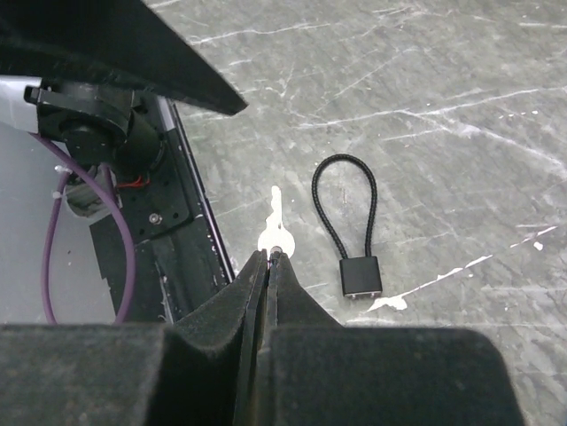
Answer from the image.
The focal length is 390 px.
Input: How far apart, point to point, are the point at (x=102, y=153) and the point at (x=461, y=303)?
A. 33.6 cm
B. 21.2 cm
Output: A
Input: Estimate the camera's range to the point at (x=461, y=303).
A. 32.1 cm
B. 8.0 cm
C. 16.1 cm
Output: A
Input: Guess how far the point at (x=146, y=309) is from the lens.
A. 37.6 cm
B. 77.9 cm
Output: A
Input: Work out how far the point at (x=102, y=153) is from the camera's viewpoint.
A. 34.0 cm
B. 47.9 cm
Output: A
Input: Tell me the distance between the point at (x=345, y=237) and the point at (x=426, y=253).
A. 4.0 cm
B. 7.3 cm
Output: B
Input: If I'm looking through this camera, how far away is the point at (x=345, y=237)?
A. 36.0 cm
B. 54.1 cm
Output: A
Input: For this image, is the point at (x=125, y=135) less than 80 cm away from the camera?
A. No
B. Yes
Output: B
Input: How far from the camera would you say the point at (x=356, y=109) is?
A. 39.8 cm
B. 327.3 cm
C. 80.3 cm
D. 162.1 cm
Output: A
